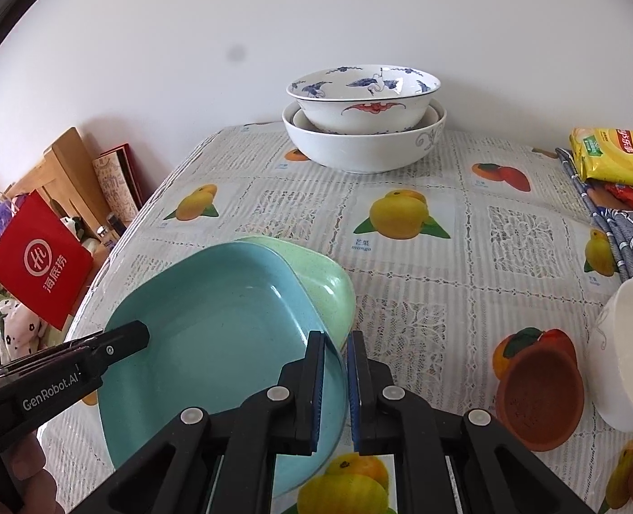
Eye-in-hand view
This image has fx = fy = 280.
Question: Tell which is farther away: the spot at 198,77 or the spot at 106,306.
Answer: the spot at 198,77

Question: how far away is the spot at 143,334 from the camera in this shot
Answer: 6 in

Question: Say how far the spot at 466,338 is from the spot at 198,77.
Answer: 23 in

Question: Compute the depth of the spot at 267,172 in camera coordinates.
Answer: 13 in

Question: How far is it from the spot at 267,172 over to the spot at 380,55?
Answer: 10 in

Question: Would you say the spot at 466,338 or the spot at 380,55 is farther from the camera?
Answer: the spot at 380,55

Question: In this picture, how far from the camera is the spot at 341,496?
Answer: 5 in

